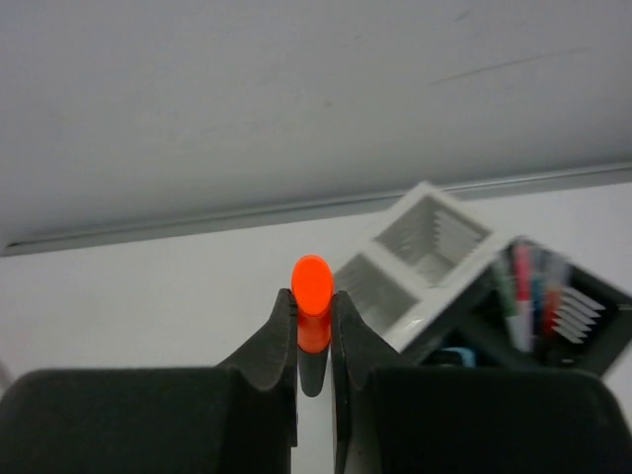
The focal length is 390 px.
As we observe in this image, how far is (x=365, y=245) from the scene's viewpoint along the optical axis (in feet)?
1.181

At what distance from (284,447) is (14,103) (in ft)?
2.173

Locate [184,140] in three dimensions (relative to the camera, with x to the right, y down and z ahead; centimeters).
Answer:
(-20.0, -14.5, 56.6)

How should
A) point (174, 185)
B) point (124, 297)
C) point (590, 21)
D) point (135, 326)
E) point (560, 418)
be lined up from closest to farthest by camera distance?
point (560, 418) → point (590, 21) → point (135, 326) → point (124, 297) → point (174, 185)

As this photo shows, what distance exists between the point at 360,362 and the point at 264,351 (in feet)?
0.073

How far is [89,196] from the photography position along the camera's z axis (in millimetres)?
671

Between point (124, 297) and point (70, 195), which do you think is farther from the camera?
point (70, 195)

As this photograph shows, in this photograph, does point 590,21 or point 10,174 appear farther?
point 10,174

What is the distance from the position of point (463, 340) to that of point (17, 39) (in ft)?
1.952

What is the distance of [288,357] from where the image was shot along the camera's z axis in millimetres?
88

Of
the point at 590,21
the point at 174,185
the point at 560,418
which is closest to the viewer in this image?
the point at 560,418

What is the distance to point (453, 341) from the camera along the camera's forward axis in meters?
0.296

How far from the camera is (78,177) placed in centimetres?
63.9

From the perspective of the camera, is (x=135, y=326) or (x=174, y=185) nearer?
(x=135, y=326)

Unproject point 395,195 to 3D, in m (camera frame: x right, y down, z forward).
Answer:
(0.112, -0.067, 0.586)

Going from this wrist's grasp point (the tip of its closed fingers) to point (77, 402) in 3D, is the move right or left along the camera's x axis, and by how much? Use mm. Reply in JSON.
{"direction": "left", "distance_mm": 19}

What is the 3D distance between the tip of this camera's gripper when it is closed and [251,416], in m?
0.101

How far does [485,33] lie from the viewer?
0.422 m

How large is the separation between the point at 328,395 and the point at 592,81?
1.561 feet

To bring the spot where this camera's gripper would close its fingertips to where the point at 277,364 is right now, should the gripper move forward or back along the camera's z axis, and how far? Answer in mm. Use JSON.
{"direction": "back", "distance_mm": 69}

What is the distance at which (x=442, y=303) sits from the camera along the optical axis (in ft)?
1.010

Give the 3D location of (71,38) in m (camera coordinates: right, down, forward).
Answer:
(-0.297, -0.241, 0.458)

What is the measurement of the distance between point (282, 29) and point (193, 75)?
5.21 inches

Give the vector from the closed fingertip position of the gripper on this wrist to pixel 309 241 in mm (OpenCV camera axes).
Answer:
(-14, -21, 401)

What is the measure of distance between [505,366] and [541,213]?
292 millimetres

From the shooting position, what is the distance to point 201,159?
0.591 meters

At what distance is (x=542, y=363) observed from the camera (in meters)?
0.323
